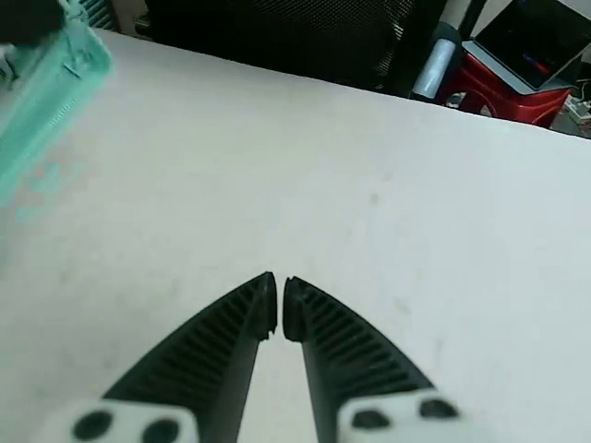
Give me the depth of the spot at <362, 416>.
77 millimetres
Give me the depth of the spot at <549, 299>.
317 millimetres
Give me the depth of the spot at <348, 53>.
566 millimetres
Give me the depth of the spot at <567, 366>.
284 millimetres
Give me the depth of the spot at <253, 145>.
387 millimetres
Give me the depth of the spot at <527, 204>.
380 millimetres
